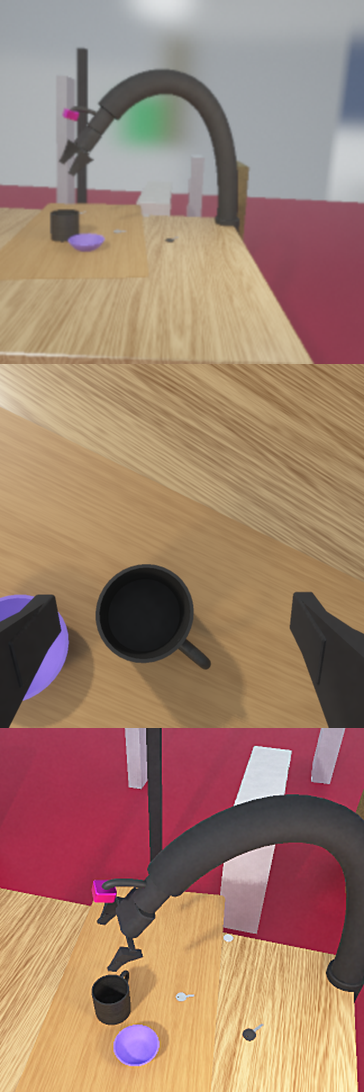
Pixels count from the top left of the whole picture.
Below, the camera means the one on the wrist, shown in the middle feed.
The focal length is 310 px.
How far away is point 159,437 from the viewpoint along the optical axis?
380 mm

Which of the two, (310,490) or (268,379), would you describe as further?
(268,379)

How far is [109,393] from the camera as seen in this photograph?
38.5 cm

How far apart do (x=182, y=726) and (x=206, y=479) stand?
270 mm

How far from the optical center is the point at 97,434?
1.214 ft

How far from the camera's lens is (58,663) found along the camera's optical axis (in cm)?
28.5

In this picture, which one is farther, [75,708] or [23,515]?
[23,515]

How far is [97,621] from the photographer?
0.810 ft

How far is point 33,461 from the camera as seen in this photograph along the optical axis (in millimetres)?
350

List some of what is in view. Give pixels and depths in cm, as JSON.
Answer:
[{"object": "mug", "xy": [147, 616], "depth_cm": 32.2}]

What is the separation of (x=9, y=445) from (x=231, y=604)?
0.987 ft

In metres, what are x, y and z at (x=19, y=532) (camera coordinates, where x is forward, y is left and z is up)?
(0.330, 0.168, 0.014)

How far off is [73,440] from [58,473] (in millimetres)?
45

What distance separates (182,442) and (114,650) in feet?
0.84

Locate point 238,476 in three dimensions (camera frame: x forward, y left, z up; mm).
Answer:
(381, -71, 86)

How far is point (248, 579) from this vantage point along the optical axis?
1.145 ft

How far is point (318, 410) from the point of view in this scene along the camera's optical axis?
16.68 inches

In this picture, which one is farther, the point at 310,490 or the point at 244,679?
the point at 310,490
